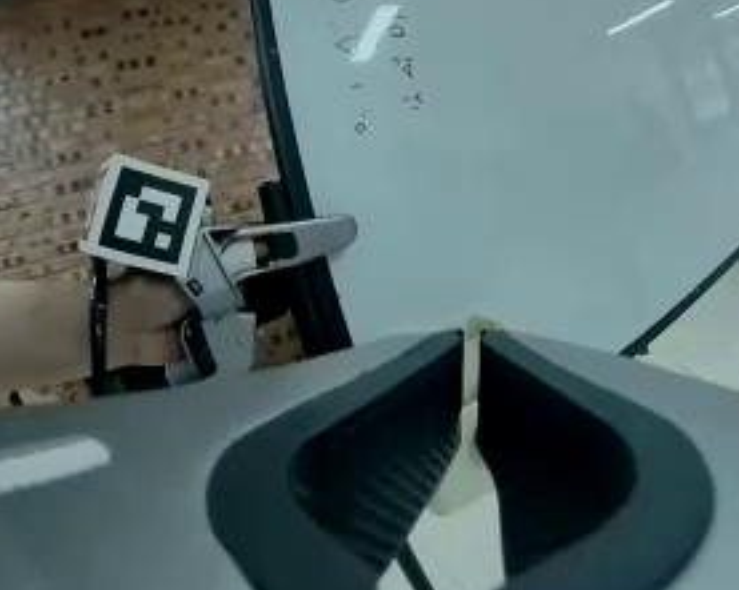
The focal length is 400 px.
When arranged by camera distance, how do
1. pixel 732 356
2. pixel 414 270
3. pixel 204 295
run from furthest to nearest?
pixel 732 356
pixel 414 270
pixel 204 295

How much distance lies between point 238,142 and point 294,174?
56.66 inches

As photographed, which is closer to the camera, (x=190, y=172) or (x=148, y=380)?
(x=148, y=380)

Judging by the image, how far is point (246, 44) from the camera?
1.514 meters

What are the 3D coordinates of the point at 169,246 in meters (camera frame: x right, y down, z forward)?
(-0.116, -0.022, 0.239)

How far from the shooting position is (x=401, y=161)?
1.057 ft

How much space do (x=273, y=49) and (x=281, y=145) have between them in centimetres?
7.7

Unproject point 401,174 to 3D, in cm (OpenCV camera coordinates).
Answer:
(2.4, -9.7, 32.5)

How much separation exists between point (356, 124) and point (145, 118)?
1.533 m

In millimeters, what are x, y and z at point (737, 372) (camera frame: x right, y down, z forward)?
(1243, 392, 1128)

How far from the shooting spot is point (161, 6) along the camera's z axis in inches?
54.65

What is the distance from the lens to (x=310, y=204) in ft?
1.035

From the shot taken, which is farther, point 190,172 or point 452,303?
point 190,172

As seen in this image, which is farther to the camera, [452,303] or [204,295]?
[452,303]

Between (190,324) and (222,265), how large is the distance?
0.051 m

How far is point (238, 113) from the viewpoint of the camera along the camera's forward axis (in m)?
1.556

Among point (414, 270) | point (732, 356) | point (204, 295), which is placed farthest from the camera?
point (732, 356)

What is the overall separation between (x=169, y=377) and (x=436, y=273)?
0.213 m

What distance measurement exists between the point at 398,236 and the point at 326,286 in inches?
2.74

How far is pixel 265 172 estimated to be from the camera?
1618 millimetres

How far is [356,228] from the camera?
319 millimetres

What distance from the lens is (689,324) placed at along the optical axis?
1506 millimetres

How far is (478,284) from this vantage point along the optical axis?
1.167 feet
